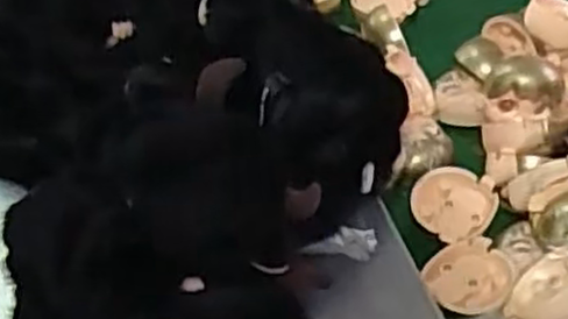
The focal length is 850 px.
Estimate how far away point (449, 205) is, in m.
0.493
